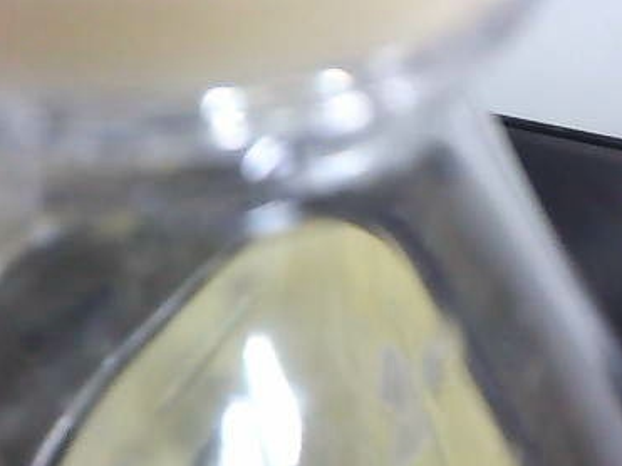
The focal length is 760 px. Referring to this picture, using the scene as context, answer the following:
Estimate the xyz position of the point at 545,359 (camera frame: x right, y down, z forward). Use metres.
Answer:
(0.058, 0.031, 0.187)

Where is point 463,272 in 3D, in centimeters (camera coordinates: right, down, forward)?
(4.0, 1.0, 19.9)

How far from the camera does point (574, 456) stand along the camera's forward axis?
179 millimetres

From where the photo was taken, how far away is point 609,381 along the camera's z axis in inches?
7.44

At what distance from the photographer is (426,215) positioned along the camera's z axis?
0.205 meters

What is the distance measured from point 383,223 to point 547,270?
1.76 inches

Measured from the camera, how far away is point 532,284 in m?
0.196

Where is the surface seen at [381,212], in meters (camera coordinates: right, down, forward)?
(0.019, -0.006, 0.208)

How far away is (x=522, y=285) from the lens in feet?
0.642

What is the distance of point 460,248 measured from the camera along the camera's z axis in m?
0.200

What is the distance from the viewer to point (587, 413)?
184 mm

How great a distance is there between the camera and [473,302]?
0.642ft

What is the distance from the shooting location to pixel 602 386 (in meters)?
0.188
